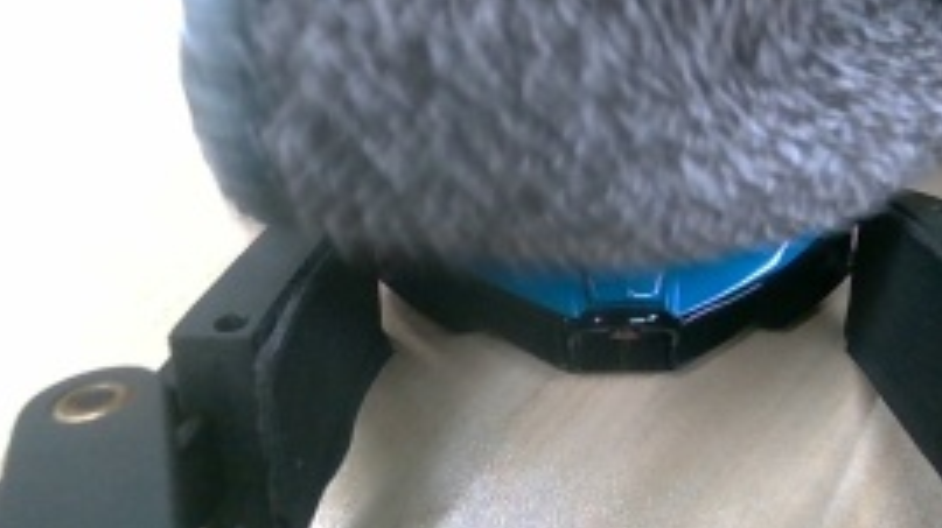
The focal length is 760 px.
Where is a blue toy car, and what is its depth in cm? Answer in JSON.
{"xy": [639, 319], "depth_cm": 8.7}
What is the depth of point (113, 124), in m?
0.12
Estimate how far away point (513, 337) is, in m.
0.10
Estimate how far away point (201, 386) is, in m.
0.06
